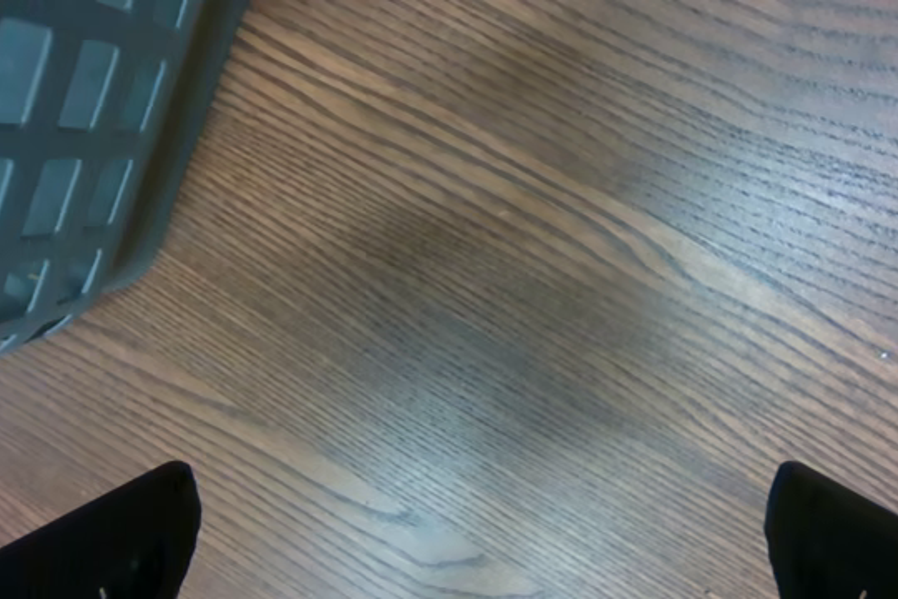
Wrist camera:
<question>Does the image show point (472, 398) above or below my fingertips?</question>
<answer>Above</answer>
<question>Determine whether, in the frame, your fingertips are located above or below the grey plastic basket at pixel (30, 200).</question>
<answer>Below</answer>
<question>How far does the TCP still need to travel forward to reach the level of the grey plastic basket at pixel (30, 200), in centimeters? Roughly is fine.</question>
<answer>Approx. 8cm</answer>
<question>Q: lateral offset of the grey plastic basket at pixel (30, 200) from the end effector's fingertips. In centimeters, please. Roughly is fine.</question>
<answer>13cm left</answer>
